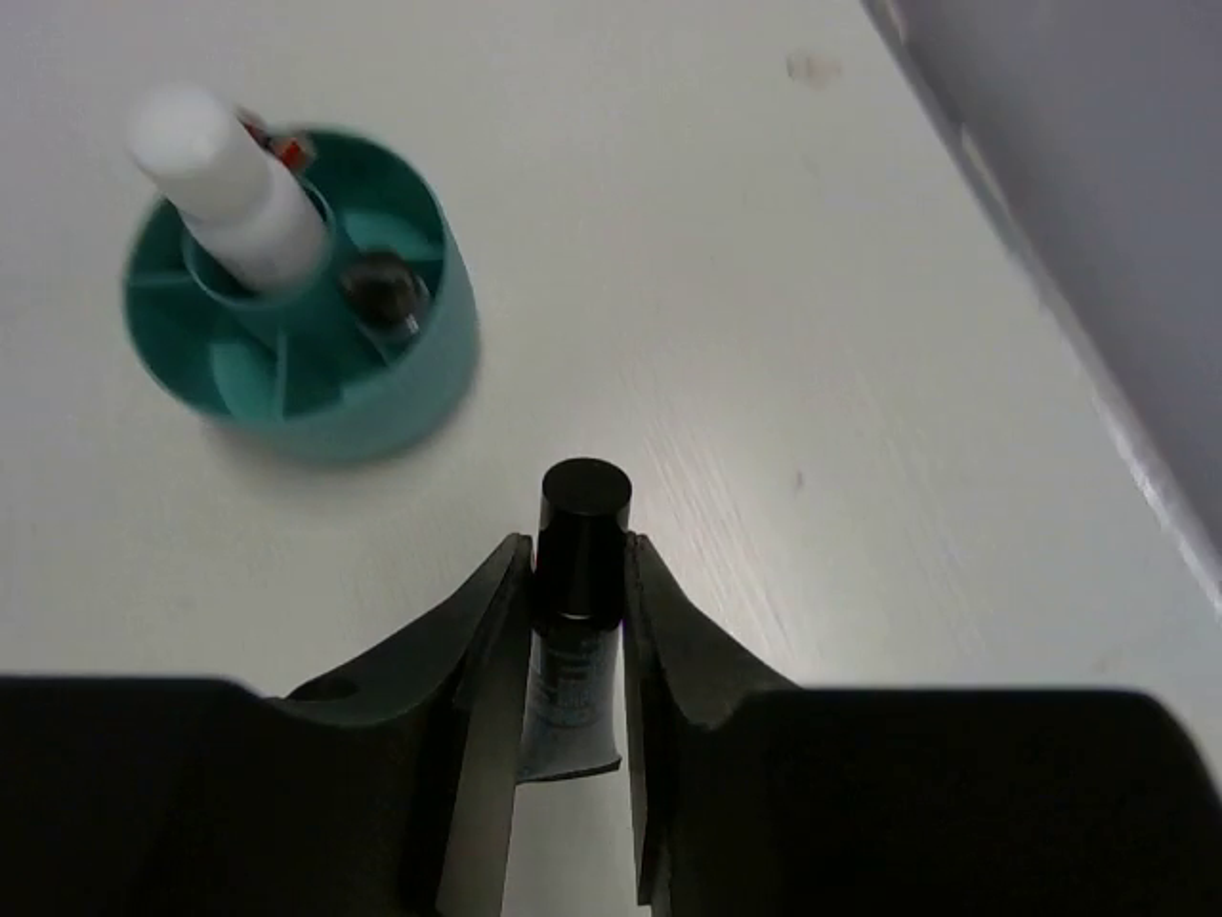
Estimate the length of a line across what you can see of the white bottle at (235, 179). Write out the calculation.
Real size ≈ 3.8 cm
Edges: (185, 225), (264, 153)
Apparent size = √((264 − 185)² + (225 − 153)²) = 107 px
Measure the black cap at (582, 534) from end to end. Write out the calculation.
Real size ≈ 2.9 cm
Edges: (577, 620), (588, 460)
Apparent size = √((588 − 577)² + (620 − 460)²) = 160 px
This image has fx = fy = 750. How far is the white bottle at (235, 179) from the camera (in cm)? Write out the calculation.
Distance = focal length × real size ÷ apparent size = 750 × 3.8 ÷ 107 = 26.6 cm
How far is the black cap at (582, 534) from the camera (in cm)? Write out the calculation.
Distance = focal length × real size ÷ apparent size = 750 × 2.9 ÷ 160 = 13.6 cm
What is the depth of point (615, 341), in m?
0.420
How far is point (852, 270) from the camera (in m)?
0.425
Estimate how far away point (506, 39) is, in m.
0.478
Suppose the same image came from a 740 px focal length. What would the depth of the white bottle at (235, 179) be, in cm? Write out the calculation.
Distance = focal length × real size ÷ apparent size = 740 × 3.8 ÷ 107 = 26.3 cm
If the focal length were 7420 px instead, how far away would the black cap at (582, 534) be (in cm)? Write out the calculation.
Distance = focal length × real size ÷ apparent size = 7420 × 2.9 ÷ 160 = 134.5 cm
